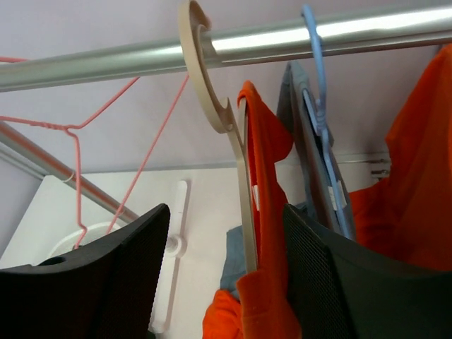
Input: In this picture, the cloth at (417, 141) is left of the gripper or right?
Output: Right, I think.
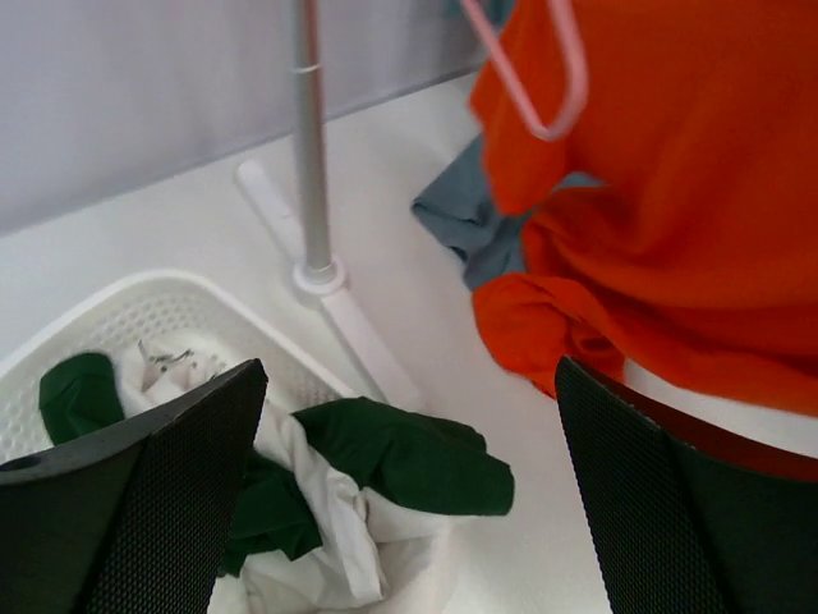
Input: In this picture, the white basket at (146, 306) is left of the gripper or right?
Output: Left, I think.
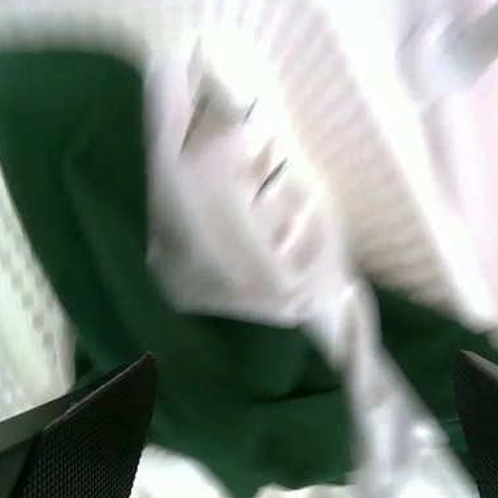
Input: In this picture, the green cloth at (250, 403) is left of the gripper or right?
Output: Left, I think.
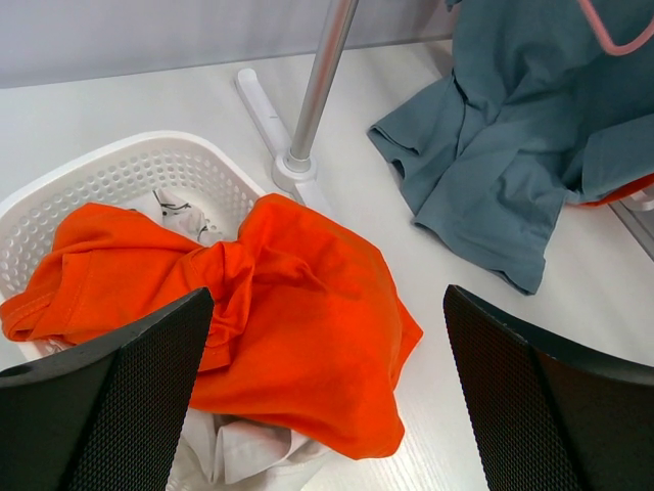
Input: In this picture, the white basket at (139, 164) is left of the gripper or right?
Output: Left, I think.
